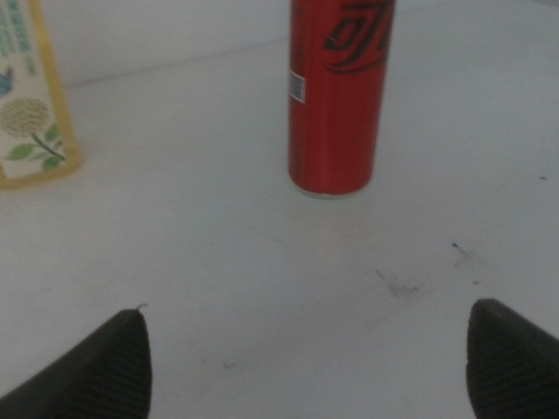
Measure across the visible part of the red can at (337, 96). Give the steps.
True size ≈ 5.2 cm
Endpoints: (290, 95), (381, 98)
Apparent size = √((381 - 290)² + (98 - 95)²) = 91 px
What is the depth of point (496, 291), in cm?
26.6
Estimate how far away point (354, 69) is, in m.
0.279
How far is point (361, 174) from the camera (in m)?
0.332
